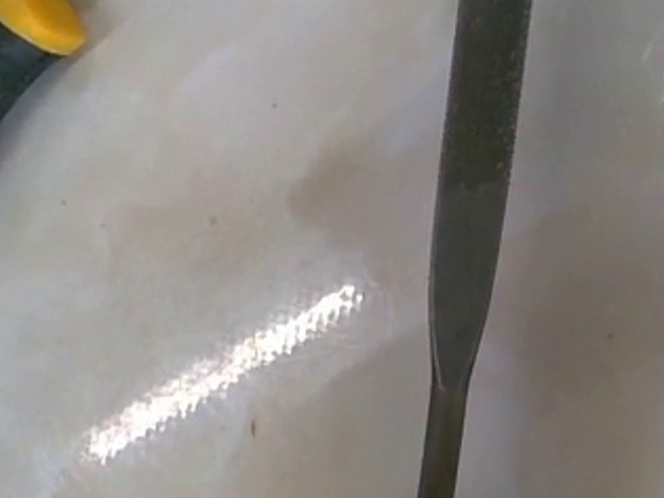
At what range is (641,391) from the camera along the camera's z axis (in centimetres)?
9.6

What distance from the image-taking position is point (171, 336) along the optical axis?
110 millimetres

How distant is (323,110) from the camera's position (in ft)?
0.334

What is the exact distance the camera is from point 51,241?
0.112 meters

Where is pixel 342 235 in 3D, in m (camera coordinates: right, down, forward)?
(0.001, -0.002, 0.103)

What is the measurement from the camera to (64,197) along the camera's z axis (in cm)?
11.1

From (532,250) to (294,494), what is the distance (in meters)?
0.044

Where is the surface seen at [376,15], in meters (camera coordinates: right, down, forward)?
(0.005, -0.028, 0.099)

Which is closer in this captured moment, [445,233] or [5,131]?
[445,233]

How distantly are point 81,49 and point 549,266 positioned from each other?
64 mm

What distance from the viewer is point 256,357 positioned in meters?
0.107

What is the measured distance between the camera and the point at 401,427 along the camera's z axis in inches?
4.07

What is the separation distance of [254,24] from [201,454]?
55 mm

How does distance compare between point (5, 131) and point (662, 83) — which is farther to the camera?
point (5, 131)

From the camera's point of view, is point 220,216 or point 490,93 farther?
point 220,216

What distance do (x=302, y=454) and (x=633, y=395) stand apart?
4.2 cm

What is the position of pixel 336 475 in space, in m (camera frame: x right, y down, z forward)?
(0.001, 0.029, 0.106)

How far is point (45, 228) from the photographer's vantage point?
0.112m

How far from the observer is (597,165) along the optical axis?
95 millimetres

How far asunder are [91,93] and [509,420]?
67 millimetres

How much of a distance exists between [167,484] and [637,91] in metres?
0.078
